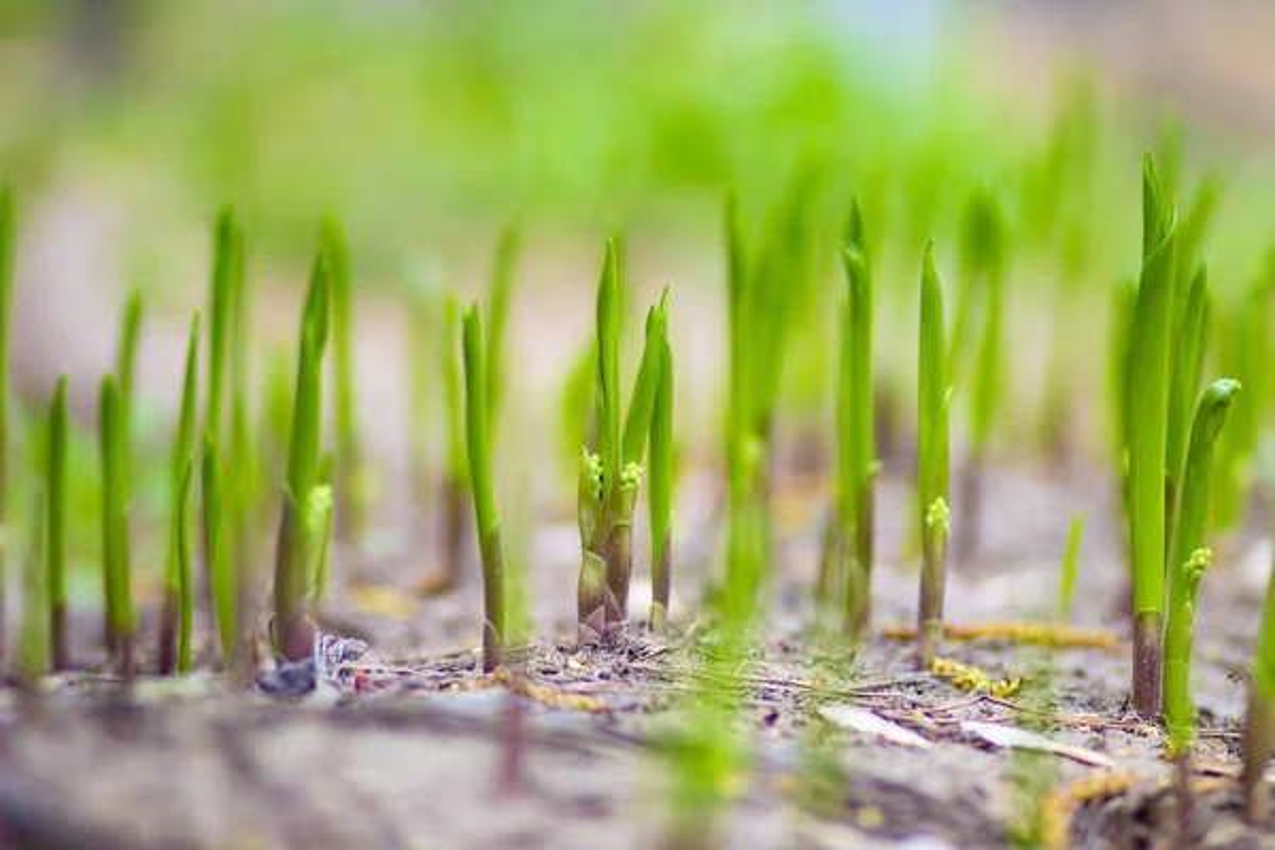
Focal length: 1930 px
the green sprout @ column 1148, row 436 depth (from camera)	44 centimetres
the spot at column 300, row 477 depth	43 centimetres
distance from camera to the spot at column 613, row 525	46 centimetres
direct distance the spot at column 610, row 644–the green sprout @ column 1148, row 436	13 centimetres
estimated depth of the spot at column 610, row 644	46 centimetres
